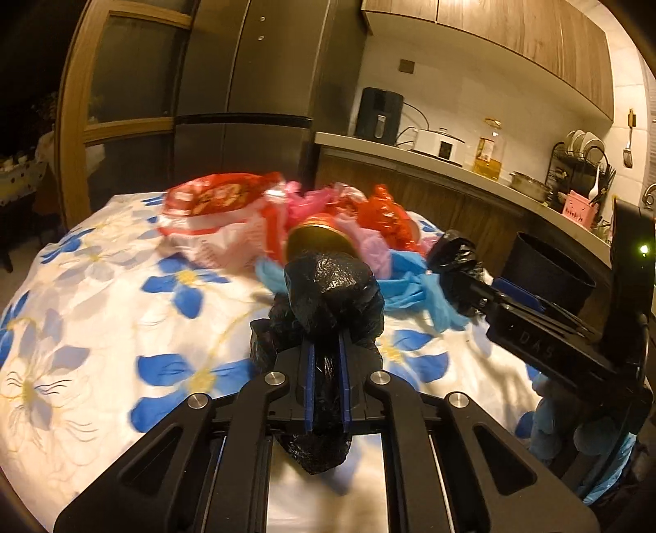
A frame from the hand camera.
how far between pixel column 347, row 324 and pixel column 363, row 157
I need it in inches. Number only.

36.8

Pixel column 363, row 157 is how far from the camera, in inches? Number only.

35.8

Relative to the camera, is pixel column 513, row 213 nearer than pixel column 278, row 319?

No.

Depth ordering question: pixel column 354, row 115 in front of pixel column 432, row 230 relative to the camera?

No.

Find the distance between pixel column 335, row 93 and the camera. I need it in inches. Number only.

37.0

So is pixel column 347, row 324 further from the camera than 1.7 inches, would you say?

Yes.

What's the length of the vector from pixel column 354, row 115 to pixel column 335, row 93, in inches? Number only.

15.5

